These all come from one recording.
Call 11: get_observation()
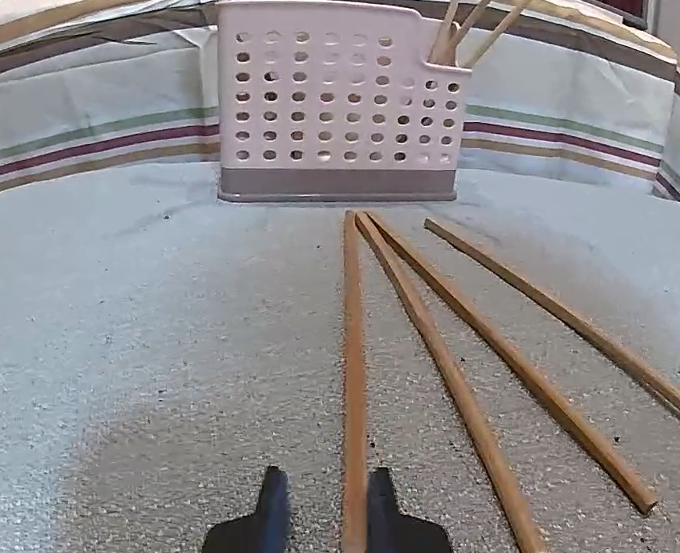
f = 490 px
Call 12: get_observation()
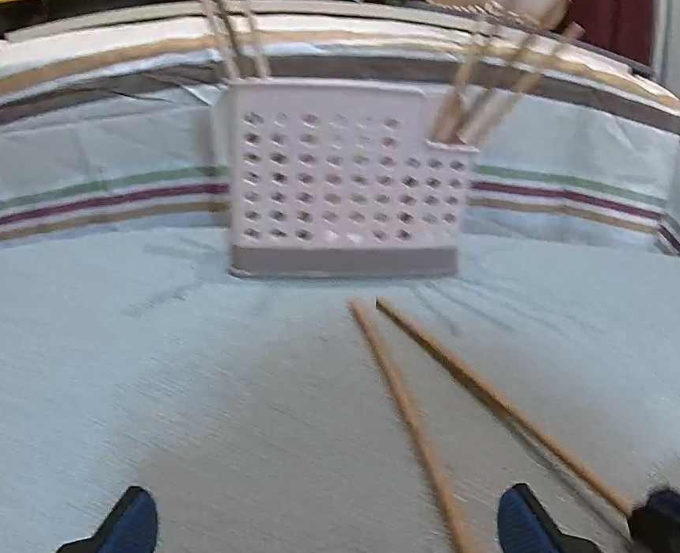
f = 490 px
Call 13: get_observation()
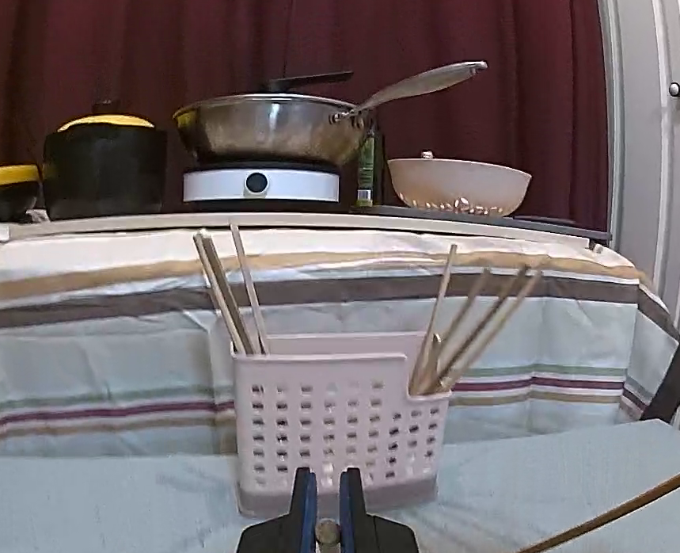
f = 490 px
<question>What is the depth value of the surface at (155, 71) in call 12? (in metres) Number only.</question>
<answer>0.478</answer>
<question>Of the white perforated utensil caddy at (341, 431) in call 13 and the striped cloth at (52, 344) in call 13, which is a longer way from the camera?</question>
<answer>striped cloth</answer>
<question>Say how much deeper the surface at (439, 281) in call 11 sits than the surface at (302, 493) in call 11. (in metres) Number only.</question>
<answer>0.113</answer>
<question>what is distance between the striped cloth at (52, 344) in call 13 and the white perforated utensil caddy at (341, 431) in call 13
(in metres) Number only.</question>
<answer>0.388</answer>
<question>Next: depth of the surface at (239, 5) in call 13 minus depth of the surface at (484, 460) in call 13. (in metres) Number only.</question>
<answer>0.543</answer>
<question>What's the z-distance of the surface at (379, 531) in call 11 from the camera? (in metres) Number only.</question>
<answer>0.088</answer>
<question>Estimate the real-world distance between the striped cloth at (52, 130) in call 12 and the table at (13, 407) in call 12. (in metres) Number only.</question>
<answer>0.404</answer>
